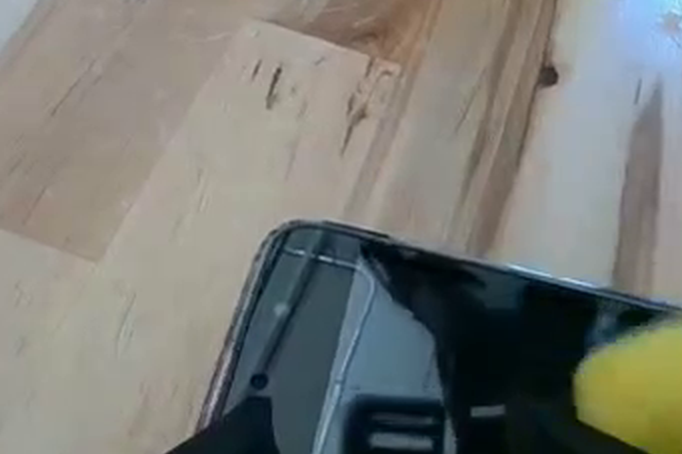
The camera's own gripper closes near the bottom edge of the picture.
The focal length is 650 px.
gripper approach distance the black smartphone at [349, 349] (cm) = 1
